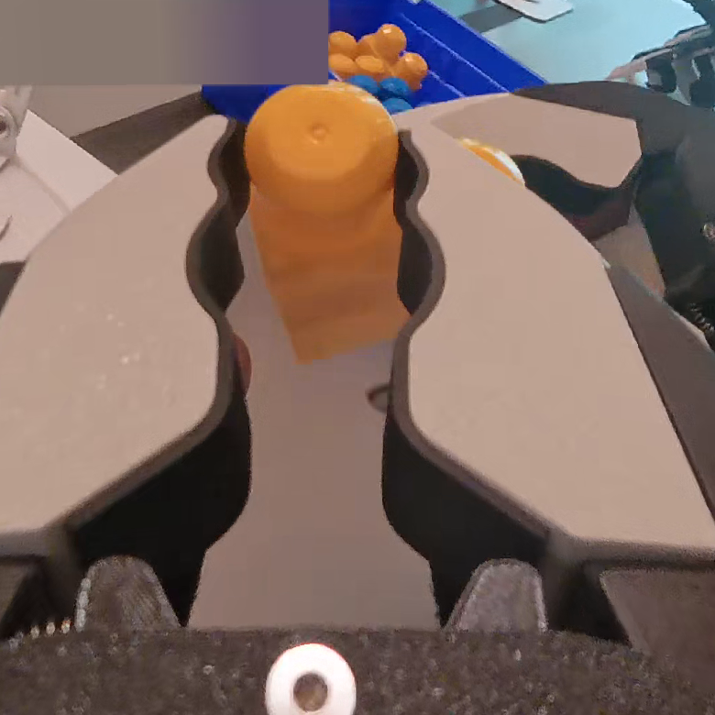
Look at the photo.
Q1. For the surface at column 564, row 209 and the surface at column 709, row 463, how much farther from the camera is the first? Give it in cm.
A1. approximately 14.4 cm

